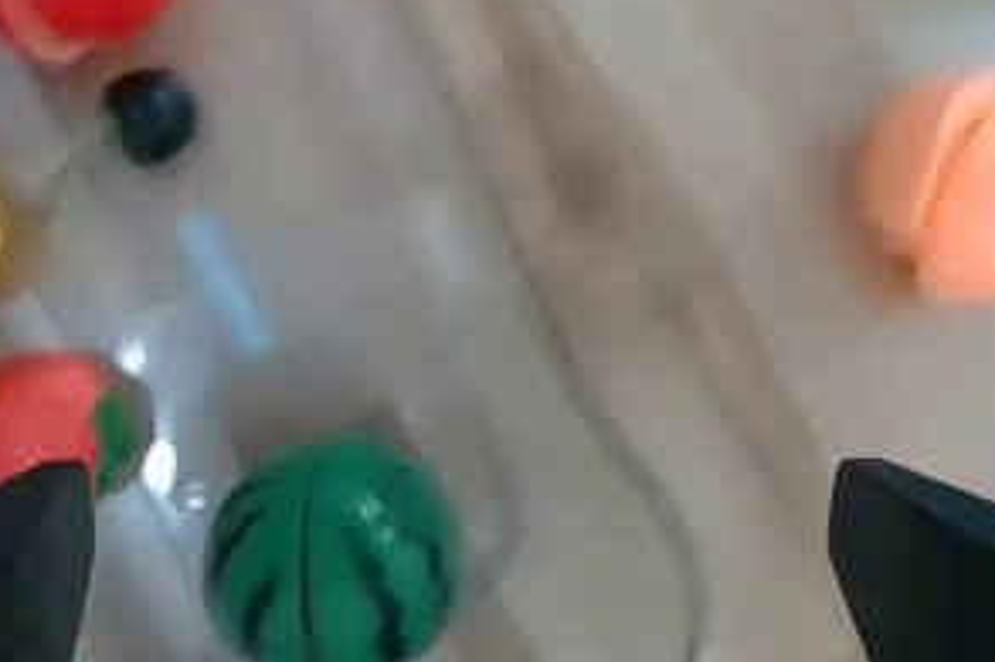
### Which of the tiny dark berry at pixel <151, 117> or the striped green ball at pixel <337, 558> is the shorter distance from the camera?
Pretty sure it's the striped green ball.

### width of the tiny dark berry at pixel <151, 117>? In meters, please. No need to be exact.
0.02m, roughly.

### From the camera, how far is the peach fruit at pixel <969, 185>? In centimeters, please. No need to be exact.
The camera is 28cm from the peach fruit at pixel <969, 185>.

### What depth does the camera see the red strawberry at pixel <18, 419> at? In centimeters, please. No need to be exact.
26cm, roughly.

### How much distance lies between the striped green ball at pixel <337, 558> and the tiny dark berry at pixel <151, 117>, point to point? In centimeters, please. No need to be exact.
Estimated: 12cm.

